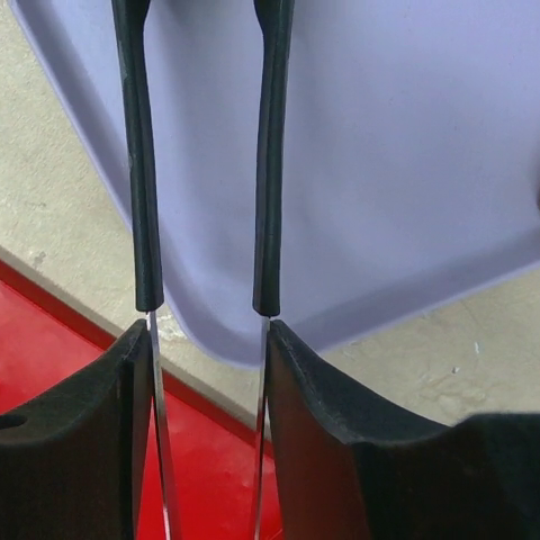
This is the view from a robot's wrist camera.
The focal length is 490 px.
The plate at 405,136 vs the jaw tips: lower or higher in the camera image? higher
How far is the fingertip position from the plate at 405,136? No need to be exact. 99 mm
